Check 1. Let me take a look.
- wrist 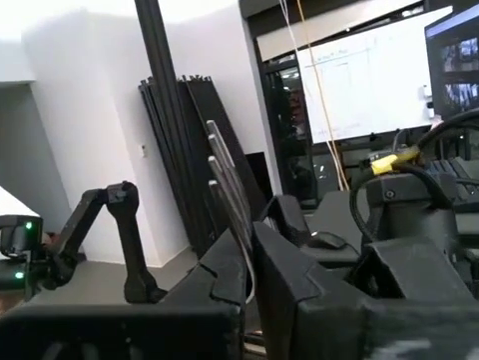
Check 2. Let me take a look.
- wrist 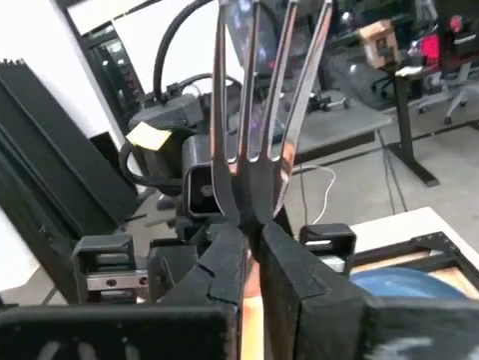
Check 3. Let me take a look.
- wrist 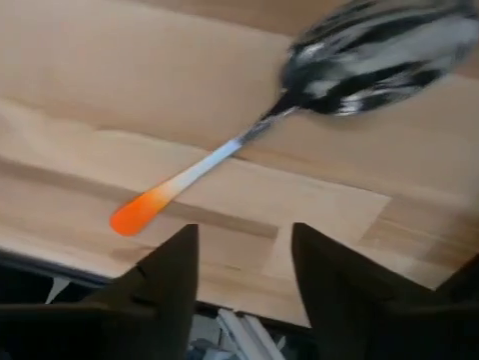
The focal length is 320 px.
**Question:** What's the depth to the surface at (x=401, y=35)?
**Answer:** 0.3 feet

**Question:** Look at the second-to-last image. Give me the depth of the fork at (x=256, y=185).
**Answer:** 0.3 feet

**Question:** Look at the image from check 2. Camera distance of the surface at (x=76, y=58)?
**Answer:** 10.1 feet

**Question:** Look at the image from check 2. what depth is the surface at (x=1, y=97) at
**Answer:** 7.9 feet

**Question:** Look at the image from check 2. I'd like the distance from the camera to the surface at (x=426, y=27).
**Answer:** 6.8 feet

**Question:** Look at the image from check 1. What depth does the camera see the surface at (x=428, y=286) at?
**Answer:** 0.5 feet

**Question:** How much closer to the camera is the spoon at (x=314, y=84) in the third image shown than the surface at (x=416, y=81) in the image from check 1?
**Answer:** 8.2 feet

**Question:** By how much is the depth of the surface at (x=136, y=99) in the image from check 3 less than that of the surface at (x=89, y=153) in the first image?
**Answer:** 10.0 feet

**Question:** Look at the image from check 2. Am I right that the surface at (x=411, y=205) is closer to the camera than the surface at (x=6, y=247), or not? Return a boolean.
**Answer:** true

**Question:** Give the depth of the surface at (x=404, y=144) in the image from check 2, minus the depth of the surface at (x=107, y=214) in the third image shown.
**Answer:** 7.8 feet

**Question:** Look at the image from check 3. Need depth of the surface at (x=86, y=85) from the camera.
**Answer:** 0.4 feet

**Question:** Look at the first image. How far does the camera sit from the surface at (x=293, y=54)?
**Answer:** 11.1 feet

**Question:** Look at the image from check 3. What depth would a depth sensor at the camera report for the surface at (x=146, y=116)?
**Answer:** 0.4 feet

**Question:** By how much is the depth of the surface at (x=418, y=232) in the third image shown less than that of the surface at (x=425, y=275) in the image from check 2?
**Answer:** 1.3 feet

